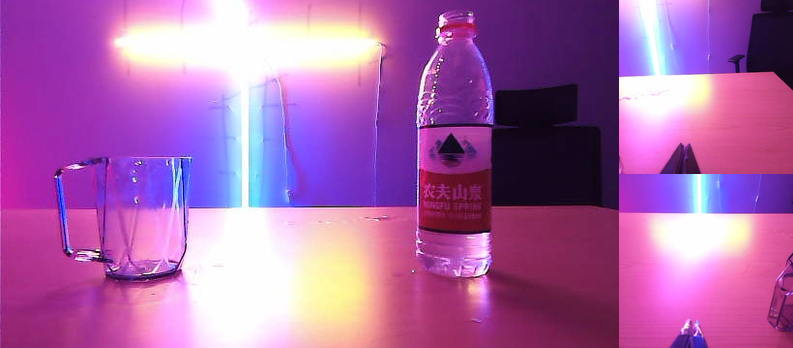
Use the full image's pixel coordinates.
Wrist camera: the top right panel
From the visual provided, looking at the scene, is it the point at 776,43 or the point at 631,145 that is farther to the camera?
the point at 776,43

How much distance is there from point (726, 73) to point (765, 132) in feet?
5.20

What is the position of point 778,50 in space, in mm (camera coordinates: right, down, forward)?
(637, -320, 1473)

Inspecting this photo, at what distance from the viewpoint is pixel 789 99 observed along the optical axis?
0.50 meters

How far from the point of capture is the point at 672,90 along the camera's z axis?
59.9 cm

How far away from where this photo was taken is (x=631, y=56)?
188.9 cm

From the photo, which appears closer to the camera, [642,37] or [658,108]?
[658,108]

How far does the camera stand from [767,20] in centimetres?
147.1

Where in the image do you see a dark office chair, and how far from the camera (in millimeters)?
[778, 39], 1457 millimeters

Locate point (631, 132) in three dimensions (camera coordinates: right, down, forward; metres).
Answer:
(-0.175, 0.108, 0.386)

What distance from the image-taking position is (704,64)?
190.3 cm

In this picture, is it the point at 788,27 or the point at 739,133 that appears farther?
the point at 788,27

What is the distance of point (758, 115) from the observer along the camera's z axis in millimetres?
429

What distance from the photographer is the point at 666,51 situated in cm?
186.4

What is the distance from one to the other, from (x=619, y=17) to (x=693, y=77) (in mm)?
1510

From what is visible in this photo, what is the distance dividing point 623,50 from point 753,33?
141.8cm

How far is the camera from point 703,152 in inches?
12.69

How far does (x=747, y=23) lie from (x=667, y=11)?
841 mm
